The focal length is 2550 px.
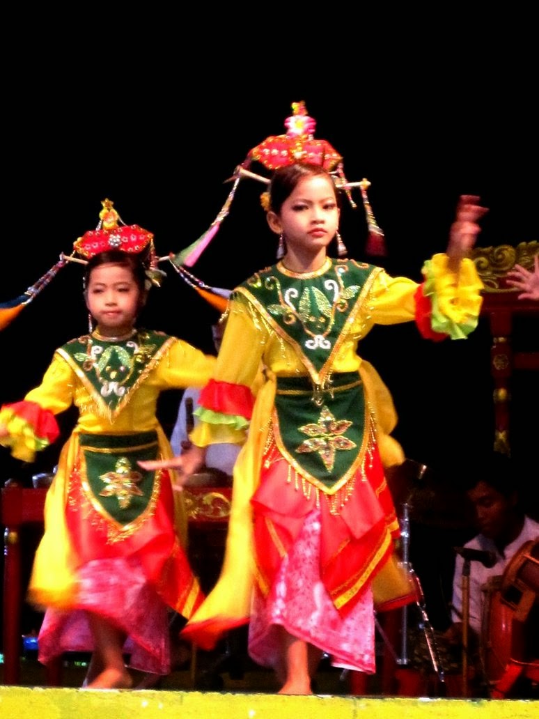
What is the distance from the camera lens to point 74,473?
6488 millimetres

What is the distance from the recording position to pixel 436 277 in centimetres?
561

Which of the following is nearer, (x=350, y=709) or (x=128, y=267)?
(x=350, y=709)

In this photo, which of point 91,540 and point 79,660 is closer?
point 91,540

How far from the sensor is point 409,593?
6.04 metres

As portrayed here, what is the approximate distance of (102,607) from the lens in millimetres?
6129

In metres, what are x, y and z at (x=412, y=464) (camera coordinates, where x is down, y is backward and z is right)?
(0.30, -7.39, 0.42)

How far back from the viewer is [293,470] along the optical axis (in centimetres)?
568

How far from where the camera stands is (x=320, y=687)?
847 centimetres

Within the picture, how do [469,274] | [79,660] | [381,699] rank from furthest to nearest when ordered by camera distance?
[79,660], [469,274], [381,699]

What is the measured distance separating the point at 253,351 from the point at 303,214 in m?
0.34

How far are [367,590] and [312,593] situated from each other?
0.24 meters

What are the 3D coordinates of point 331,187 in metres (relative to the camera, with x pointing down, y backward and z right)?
(-0.40, -5.88, 0.14)

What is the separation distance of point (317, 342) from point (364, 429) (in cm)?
23

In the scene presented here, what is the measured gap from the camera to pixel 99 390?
6.48m

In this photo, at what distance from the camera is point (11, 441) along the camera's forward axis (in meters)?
6.40

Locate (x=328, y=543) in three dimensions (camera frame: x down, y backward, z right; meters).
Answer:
(0.40, -5.58, 0.13)

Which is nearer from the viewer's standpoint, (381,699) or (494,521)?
(381,699)

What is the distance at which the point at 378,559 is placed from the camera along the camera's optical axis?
5734 millimetres

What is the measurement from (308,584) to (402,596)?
57 centimetres

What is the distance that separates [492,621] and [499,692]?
320mm

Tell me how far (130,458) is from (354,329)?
913 mm

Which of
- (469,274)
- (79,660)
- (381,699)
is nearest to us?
(381,699)
